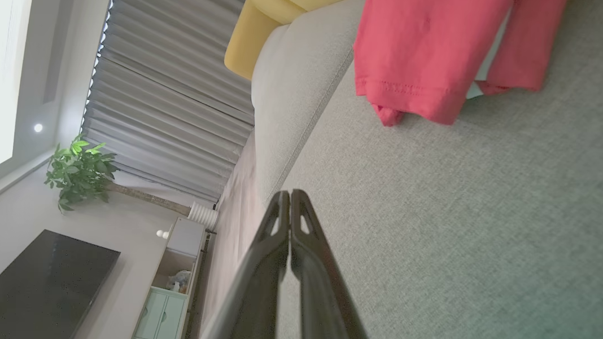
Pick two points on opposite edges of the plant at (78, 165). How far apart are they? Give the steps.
True size ~ 66.7 cm
Opposite edges: (73, 140), (86, 198)
Size in pixels = sqrt((86 - 73)**2 + (198 - 140)**2) = 59 px
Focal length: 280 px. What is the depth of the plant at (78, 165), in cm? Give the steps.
Distance from the camera = focal length * true size / size in pixels = 280 * 66.7 / 59 = 316.5 cm
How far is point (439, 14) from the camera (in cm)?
16.5
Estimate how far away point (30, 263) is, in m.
2.210
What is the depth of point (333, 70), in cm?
55.7
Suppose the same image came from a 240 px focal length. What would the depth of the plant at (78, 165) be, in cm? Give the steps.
Distance from the camera = focal length * true size / size in pixels = 240 * 66.7 / 59 = 271.3 cm
